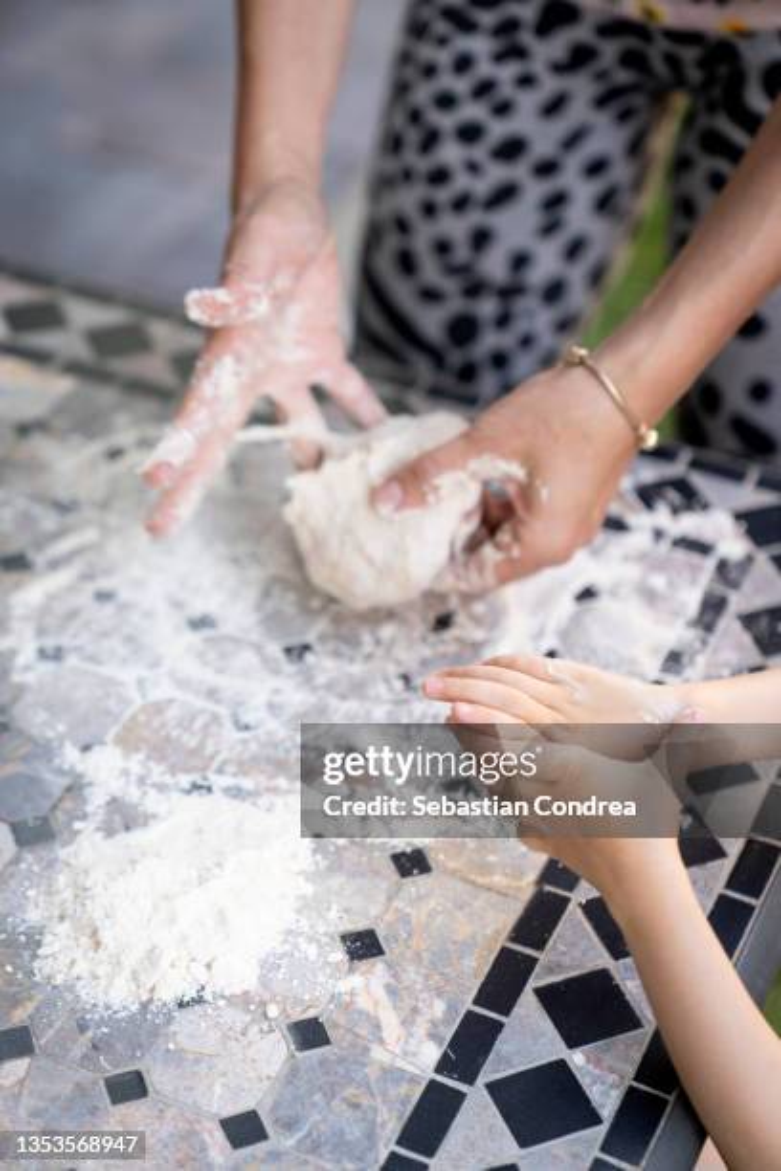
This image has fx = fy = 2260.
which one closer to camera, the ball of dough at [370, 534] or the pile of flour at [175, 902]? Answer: pile of flour
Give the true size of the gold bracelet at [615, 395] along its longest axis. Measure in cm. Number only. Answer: 7
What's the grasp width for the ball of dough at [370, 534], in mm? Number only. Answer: 116
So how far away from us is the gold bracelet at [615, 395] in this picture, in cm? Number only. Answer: 116
